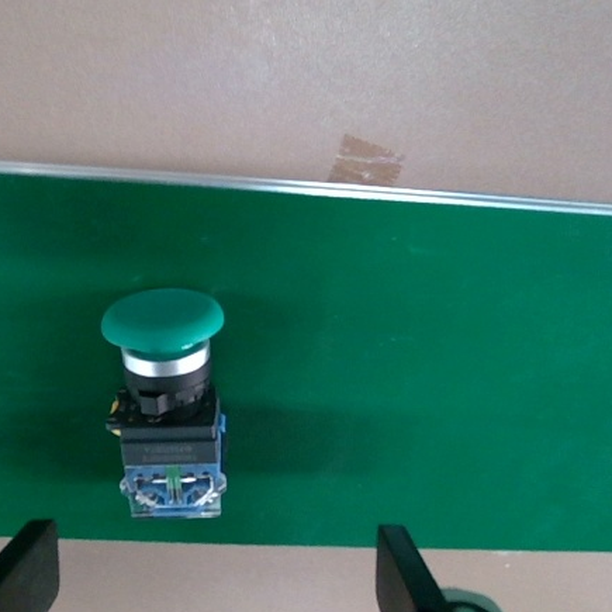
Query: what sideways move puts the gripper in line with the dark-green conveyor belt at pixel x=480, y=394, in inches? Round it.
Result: Maybe 4 inches right.
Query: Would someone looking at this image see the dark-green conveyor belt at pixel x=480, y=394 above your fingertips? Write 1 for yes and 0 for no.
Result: 1.
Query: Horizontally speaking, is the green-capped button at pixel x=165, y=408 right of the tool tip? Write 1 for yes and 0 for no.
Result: 0
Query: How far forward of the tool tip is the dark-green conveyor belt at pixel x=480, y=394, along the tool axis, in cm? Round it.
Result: 5 centimeters more.
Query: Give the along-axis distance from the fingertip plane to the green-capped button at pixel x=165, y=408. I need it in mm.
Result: 20 millimeters from the fingertips.
